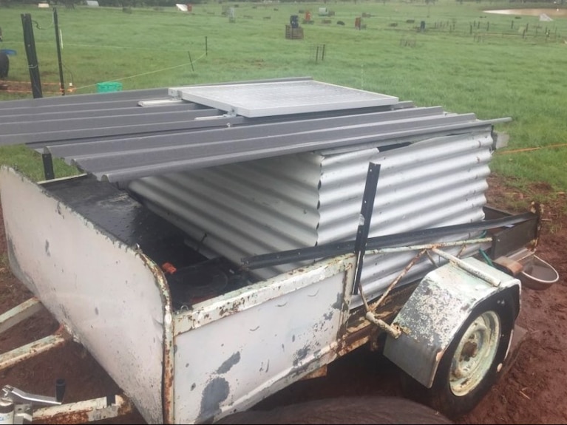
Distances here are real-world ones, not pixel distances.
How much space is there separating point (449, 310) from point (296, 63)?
55.4ft

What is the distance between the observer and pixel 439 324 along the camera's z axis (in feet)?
9.12

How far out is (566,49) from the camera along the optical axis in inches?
1061

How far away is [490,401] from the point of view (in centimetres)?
341

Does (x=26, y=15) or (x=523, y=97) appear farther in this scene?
(x=523, y=97)

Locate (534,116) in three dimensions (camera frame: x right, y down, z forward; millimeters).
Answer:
(5335, -2047, 11610)

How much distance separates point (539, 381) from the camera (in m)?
3.68

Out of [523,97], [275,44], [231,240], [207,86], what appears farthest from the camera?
[275,44]

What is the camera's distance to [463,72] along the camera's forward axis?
17741mm

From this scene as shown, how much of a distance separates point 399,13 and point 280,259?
59.5 metres

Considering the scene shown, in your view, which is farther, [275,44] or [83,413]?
[275,44]

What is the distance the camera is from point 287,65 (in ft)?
59.3

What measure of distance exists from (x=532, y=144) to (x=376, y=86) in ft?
17.2

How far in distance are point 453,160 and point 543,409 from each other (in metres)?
1.66

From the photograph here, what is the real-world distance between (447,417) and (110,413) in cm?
185

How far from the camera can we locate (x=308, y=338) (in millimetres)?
2611

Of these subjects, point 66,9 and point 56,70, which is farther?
point 66,9

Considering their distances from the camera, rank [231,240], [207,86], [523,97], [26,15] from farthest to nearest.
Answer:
[523,97]
[26,15]
[207,86]
[231,240]

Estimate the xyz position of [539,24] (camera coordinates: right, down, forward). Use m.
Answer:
(21.33, -15.72, 45.47)

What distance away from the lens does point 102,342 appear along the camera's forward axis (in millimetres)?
2547

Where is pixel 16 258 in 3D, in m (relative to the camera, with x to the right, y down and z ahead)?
(-1.68, 0.29, 3.39)

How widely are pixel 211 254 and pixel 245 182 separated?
1.92 ft

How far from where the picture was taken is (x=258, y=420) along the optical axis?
2.17 meters
